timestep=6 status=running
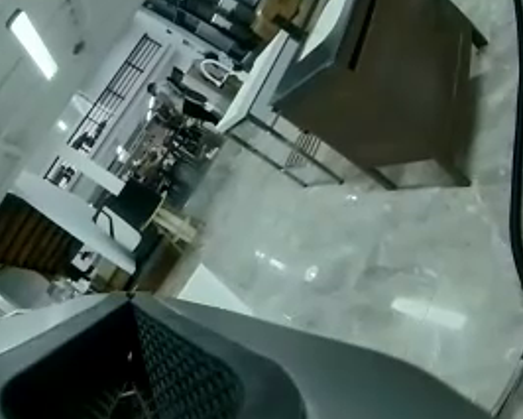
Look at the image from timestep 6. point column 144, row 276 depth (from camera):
4.1 meters
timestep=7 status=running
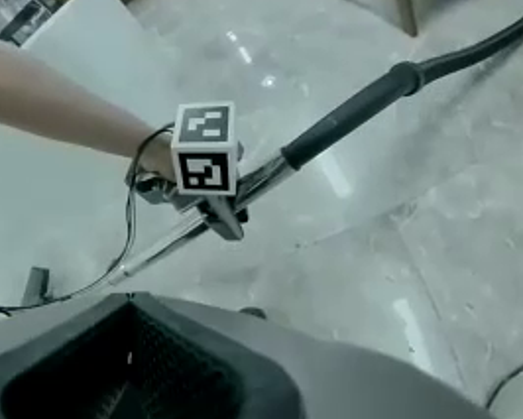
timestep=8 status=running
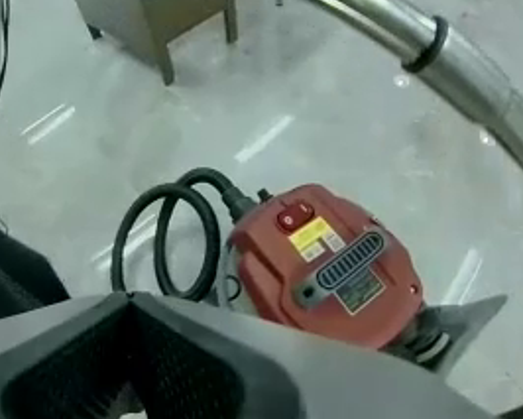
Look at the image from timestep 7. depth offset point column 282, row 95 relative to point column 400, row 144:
0.2 meters
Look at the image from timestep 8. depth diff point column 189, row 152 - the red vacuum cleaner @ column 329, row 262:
0.6 meters
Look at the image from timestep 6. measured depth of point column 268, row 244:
2.4 meters
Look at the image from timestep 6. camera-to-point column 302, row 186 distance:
2.4 meters
